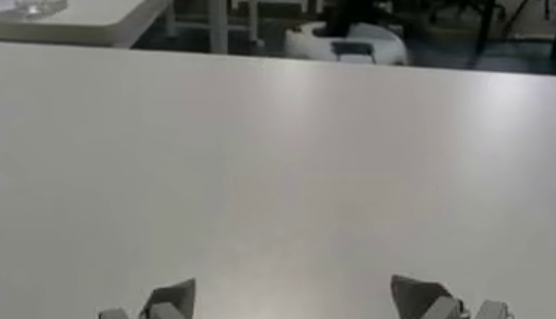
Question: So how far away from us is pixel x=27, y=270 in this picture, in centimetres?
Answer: Around 30.5 centimetres.

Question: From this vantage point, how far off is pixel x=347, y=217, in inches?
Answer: It's about 13.8 inches away.

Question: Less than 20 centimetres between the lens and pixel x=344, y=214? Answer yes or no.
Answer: no

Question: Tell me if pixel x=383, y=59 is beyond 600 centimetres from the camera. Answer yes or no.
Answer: no

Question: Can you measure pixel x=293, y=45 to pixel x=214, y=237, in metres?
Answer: ~2.110 metres

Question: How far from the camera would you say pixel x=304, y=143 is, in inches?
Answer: 17.3 inches.

